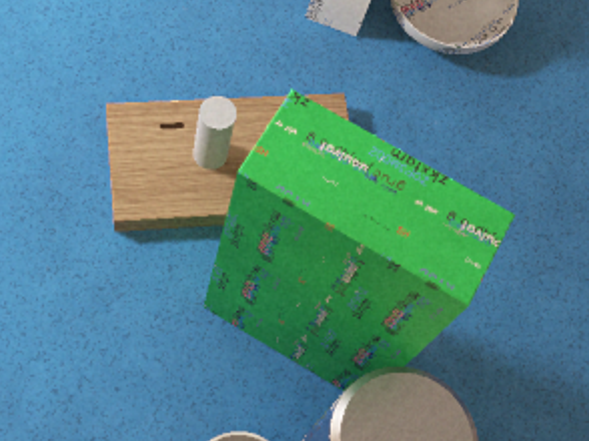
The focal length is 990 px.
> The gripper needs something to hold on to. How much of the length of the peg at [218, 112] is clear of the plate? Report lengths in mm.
55
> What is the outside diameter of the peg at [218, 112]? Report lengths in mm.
22
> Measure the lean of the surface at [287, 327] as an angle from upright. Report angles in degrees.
0
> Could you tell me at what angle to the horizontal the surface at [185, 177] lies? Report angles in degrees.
0
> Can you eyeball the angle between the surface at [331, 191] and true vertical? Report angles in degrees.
90
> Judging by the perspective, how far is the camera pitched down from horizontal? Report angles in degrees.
66
